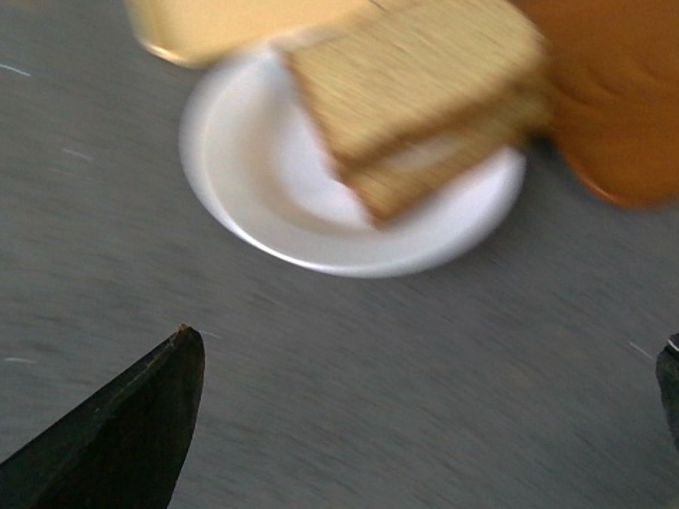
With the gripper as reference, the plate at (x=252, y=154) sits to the left.
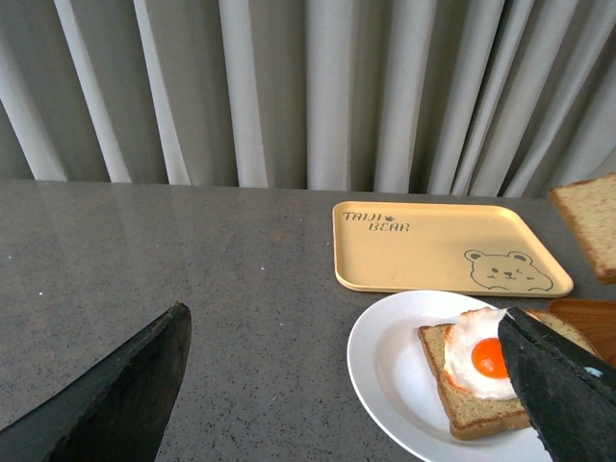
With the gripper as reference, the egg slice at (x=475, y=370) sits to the right.
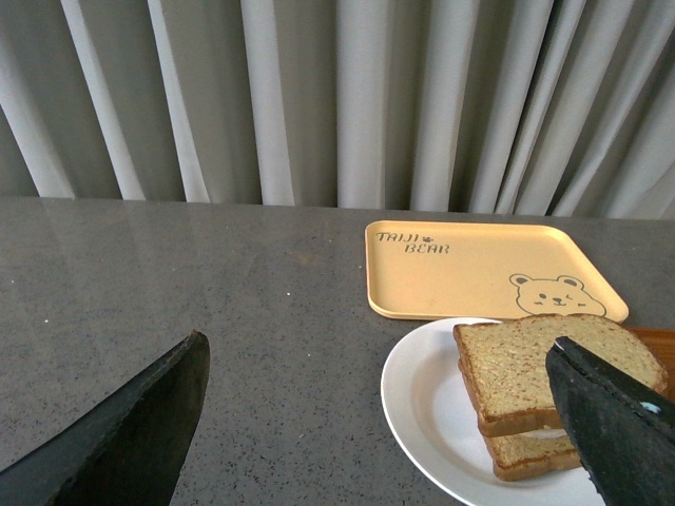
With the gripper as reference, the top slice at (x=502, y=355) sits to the right.
